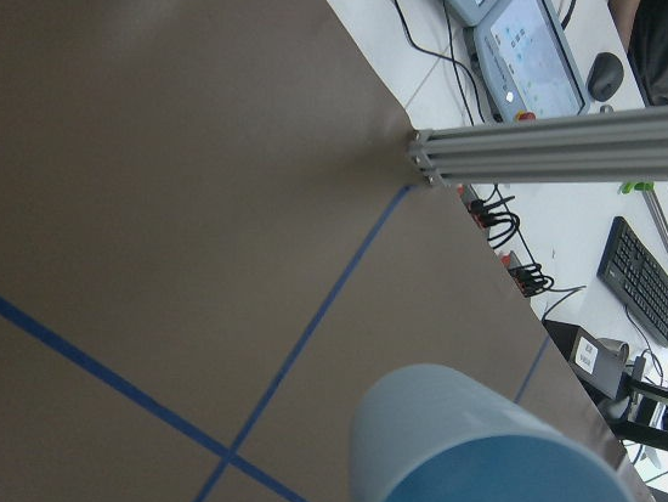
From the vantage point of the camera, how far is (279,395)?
549 mm

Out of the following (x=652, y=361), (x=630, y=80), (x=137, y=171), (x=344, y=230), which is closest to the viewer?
(x=137, y=171)

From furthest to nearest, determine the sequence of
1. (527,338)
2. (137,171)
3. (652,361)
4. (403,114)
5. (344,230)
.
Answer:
(652,361), (527,338), (403,114), (344,230), (137,171)

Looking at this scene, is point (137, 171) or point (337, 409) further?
point (337, 409)

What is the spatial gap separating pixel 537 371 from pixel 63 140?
0.732 m

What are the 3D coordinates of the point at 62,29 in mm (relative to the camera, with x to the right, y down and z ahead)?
(-194, -158, 396)

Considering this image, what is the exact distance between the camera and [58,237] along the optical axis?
406 millimetres

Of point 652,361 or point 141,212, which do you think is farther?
point 652,361

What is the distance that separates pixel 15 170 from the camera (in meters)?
0.383

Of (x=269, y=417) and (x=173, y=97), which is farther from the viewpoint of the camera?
(x=269, y=417)

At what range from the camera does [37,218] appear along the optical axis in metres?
0.395

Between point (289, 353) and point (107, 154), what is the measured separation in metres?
0.251

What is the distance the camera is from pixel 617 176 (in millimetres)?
494

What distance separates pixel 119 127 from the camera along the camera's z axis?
0.427m

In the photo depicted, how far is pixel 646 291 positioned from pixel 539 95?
65.1 cm

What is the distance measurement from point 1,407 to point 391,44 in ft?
2.030

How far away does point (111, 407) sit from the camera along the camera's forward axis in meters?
0.441

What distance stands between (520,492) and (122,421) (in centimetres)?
34.9

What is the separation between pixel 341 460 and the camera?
0.613 meters

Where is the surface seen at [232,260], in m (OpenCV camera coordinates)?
(-0.091, 0.009, 0.502)

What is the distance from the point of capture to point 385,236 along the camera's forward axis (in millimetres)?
626

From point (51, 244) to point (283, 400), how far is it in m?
0.263

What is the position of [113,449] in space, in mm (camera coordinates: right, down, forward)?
(-175, 158, 445)
